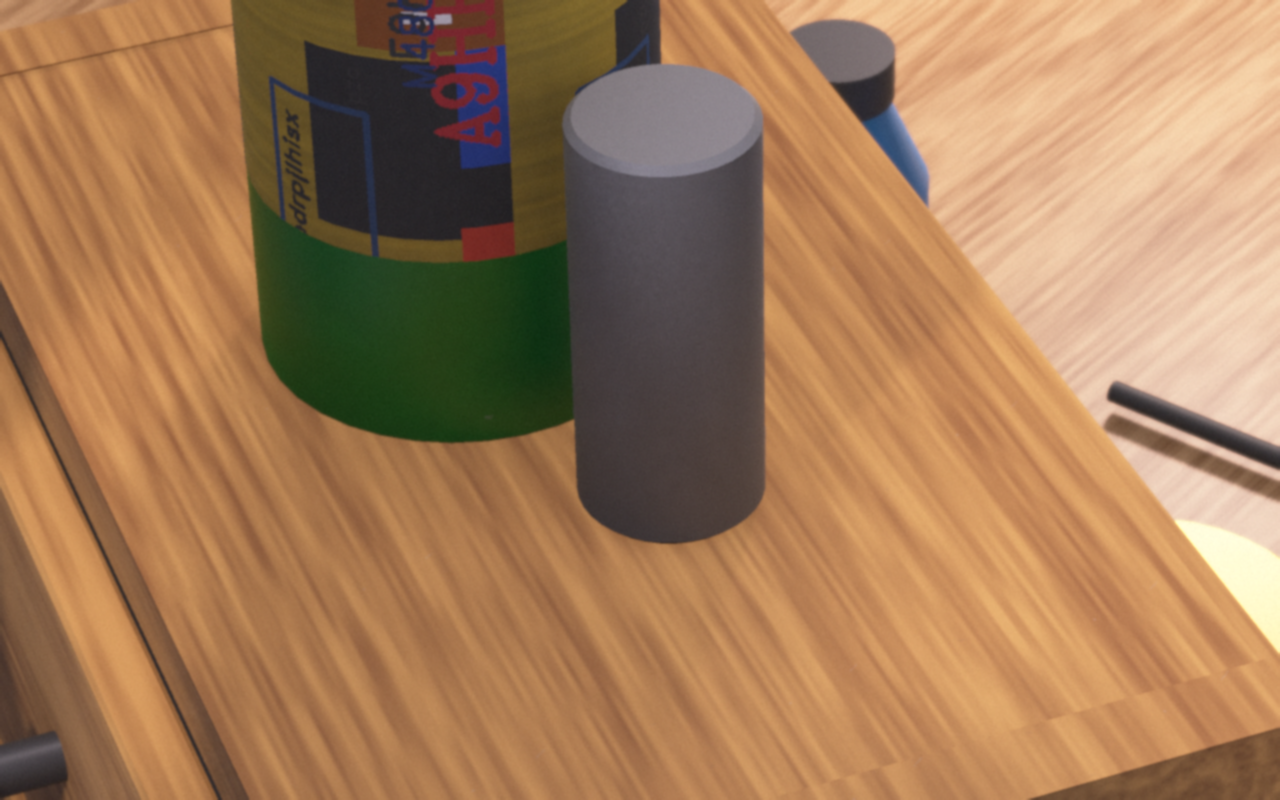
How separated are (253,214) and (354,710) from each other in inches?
4.24

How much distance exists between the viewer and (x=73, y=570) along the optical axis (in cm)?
80.7

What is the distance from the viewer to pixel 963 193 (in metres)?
1.310

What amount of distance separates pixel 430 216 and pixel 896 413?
9.6cm

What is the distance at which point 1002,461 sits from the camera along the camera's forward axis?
0.797m

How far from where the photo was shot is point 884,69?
112.7 cm

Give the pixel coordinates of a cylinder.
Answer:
(666,301)

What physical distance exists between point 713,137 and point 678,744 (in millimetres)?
101

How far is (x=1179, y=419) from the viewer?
47.53 inches

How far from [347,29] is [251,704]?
0.378ft

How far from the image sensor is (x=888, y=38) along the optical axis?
3.735 feet

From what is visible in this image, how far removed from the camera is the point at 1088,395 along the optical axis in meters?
1.230

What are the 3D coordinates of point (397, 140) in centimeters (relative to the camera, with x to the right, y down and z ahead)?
(-4.2, -4.5, 76.6)

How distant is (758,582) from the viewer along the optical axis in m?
0.771

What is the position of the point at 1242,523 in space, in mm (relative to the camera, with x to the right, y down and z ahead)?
(160, 33, 1183)

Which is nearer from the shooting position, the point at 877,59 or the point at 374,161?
the point at 374,161

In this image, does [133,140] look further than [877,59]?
No
